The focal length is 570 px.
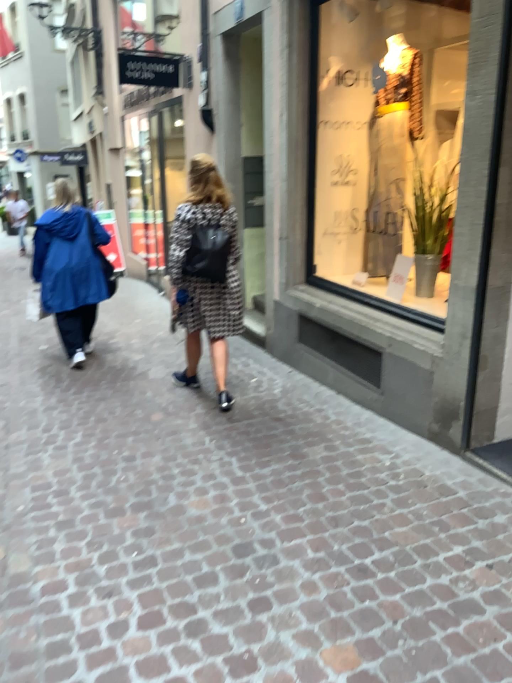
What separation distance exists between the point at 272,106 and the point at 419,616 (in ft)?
11.4

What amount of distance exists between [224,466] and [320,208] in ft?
8.02

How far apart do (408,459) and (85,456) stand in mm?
1735

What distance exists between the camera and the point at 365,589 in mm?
1994

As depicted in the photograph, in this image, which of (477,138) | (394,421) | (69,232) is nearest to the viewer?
(477,138)

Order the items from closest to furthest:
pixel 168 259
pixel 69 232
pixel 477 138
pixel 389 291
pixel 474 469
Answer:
pixel 477 138 → pixel 474 469 → pixel 168 259 → pixel 389 291 → pixel 69 232

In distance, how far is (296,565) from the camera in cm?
214

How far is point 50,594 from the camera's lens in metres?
2.07

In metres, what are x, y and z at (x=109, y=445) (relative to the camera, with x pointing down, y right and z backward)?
(0.64, -0.84, -3.29)

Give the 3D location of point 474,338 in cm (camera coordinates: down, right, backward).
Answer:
(2, 103, -269)

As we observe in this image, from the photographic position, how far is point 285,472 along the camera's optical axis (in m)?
2.87

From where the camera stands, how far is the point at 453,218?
2785mm

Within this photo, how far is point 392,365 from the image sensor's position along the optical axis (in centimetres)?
332

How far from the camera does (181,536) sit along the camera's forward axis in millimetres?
2367

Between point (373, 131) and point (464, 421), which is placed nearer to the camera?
point (464, 421)

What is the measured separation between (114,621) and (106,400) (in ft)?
7.40

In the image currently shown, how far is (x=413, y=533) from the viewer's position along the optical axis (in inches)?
90.4

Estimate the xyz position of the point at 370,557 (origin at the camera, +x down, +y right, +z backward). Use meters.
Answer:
(0.85, 0.44, -2.16)

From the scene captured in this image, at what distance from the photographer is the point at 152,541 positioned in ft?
7.68

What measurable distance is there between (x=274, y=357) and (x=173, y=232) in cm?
161

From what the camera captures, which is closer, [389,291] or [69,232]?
[389,291]

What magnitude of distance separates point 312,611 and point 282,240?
298 centimetres

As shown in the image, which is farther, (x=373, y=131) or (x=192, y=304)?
(x=373, y=131)
